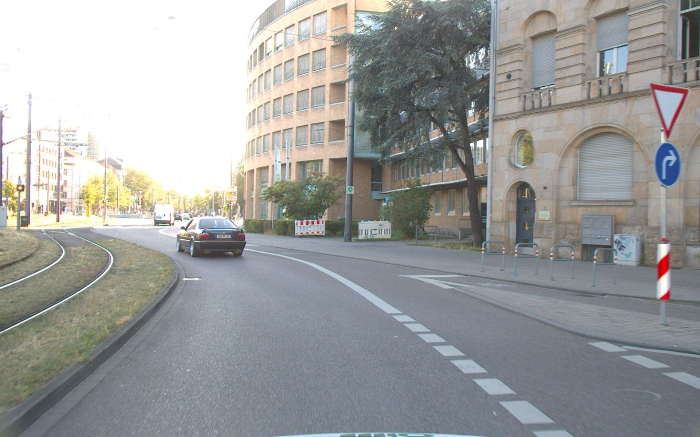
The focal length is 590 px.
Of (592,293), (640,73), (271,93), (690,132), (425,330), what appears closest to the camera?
(425,330)

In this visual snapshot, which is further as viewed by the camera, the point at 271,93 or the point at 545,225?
the point at 271,93

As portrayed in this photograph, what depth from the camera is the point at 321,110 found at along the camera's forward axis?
58.5 meters

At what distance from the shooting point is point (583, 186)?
2177 cm

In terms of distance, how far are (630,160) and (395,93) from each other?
421 inches

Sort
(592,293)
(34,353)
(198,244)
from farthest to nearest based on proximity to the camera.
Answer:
(198,244)
(592,293)
(34,353)

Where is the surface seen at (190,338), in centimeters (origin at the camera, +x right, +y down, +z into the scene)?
(-203, 145, 725)

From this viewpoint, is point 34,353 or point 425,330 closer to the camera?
point 34,353

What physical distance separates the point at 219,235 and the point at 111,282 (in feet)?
27.2

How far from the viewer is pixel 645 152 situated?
1950 cm

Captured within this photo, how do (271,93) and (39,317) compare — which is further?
(271,93)

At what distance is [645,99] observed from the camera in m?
19.4

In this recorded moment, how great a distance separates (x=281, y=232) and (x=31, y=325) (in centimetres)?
3433

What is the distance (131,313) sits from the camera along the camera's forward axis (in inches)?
321

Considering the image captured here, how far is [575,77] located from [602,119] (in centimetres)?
204

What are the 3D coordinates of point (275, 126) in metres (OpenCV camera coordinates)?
(-8.93, -9.42, 65.66)

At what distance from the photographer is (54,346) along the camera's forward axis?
627 centimetres

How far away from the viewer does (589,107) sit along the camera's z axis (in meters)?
21.1

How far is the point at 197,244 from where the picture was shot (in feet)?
69.8

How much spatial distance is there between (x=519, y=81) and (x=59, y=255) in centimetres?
1826

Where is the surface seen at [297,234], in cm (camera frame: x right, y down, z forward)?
(-396, 125, 3977)

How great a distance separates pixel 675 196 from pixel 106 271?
1681 cm

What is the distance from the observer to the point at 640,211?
1964 cm
